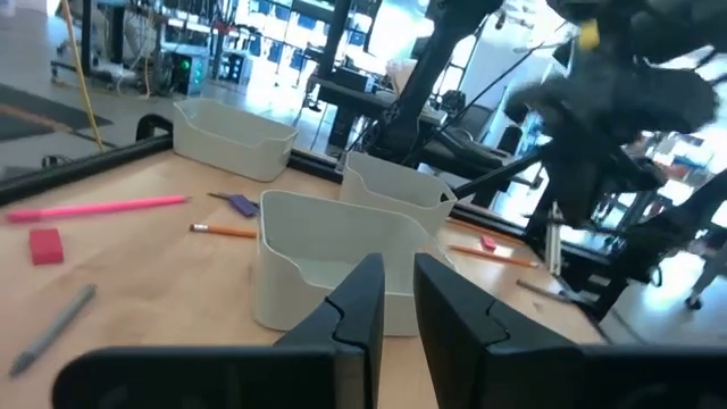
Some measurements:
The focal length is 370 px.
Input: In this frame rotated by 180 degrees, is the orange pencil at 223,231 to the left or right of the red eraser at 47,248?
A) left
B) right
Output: A
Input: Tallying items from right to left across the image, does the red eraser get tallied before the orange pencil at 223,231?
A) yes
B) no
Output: B
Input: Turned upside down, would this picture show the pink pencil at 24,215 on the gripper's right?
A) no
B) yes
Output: B
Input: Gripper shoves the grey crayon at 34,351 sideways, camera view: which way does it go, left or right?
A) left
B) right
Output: A
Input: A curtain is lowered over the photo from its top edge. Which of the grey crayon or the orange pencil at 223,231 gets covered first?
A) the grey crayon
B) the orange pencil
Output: B
